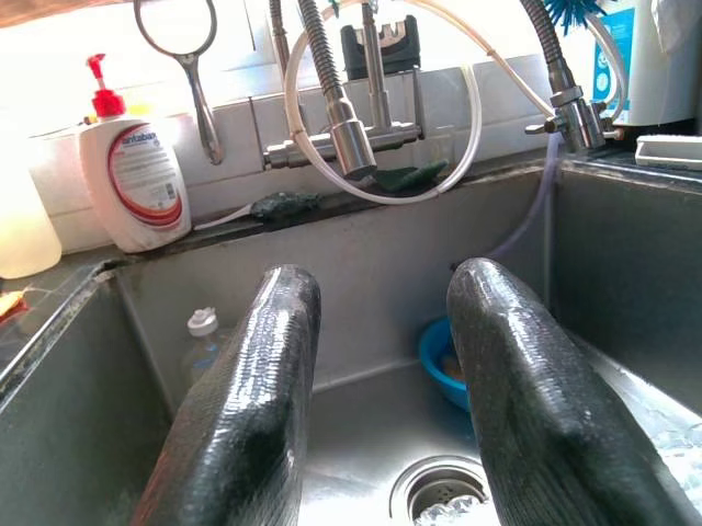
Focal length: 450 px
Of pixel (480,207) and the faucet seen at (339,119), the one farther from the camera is pixel (480,207).
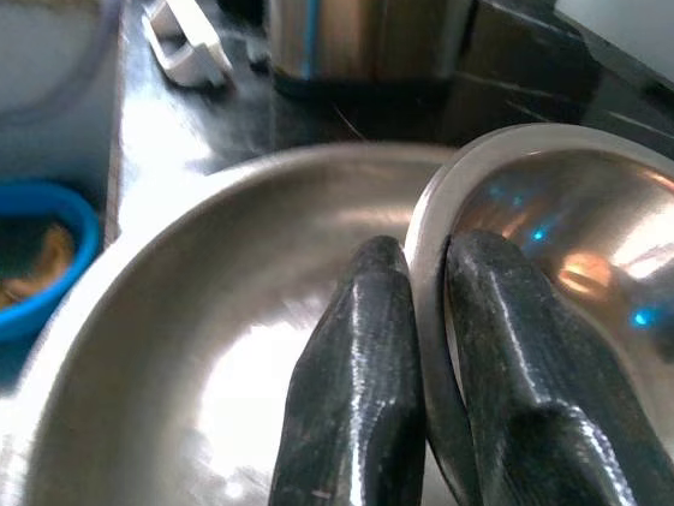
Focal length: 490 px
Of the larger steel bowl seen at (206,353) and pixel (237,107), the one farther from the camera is pixel (237,107).
